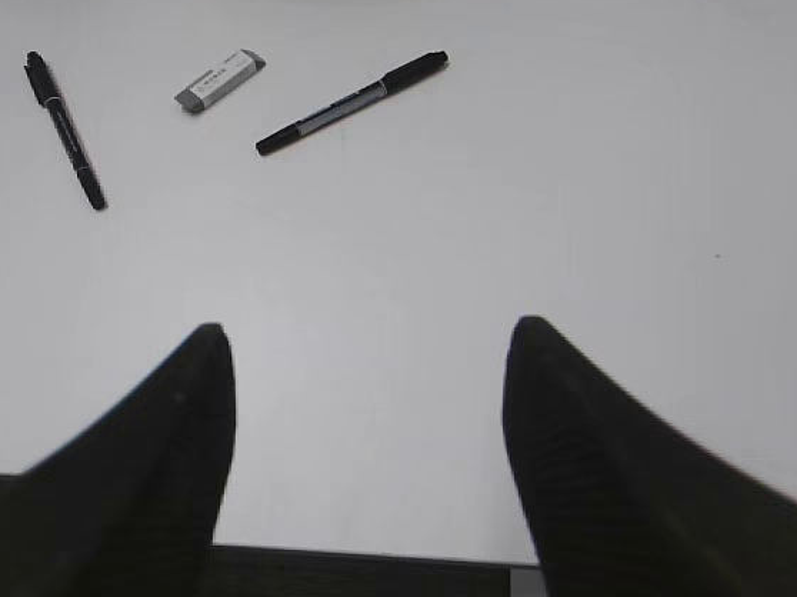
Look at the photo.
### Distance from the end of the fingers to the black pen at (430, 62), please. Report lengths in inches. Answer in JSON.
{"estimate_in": 14.1}

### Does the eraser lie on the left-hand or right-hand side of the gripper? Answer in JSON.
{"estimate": "left"}

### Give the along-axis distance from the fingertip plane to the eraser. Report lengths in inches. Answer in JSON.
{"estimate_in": 13.7}

